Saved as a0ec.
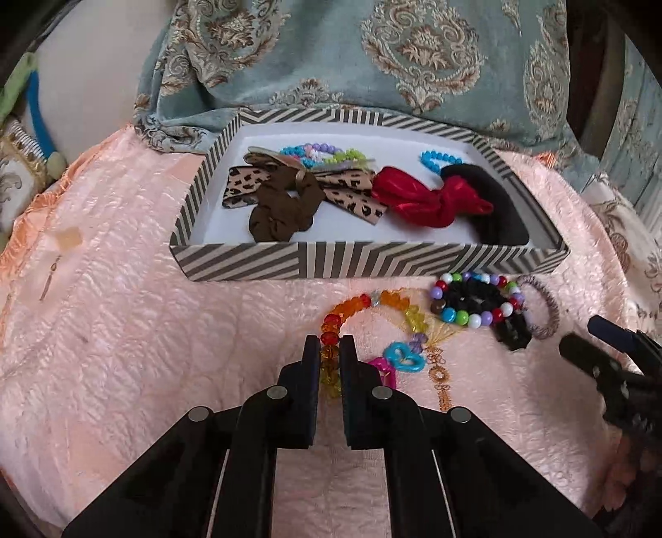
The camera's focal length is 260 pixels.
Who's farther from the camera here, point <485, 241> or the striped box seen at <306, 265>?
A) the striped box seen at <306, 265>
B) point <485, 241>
B
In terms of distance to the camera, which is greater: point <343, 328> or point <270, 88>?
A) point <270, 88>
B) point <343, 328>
A
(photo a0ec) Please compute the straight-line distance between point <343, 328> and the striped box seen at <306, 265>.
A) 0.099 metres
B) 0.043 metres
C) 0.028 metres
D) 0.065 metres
B
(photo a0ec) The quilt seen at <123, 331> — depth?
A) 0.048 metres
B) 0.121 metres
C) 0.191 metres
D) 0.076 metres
B
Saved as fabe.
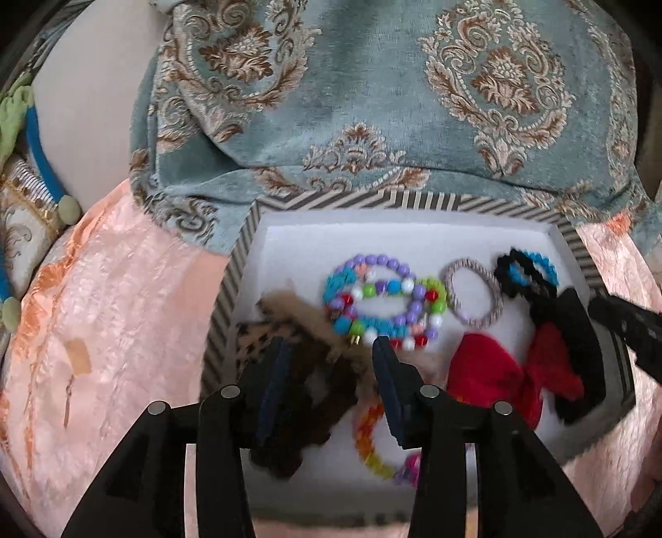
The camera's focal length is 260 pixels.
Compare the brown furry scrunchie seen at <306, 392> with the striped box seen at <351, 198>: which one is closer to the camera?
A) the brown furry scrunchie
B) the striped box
A
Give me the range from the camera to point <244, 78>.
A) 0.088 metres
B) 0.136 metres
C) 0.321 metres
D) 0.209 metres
D
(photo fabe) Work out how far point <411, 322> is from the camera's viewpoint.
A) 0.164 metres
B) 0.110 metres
A
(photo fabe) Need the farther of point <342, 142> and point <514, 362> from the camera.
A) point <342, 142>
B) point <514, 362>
A
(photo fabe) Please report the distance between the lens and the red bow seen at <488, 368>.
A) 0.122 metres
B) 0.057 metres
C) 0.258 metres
A
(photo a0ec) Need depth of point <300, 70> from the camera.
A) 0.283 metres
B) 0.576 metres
A
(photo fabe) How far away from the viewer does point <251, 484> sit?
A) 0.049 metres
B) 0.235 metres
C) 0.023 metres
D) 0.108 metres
D
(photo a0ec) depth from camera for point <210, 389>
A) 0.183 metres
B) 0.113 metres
B
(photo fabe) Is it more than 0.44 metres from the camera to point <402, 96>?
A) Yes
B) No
B
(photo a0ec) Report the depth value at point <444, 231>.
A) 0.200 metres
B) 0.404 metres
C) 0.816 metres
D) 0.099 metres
A
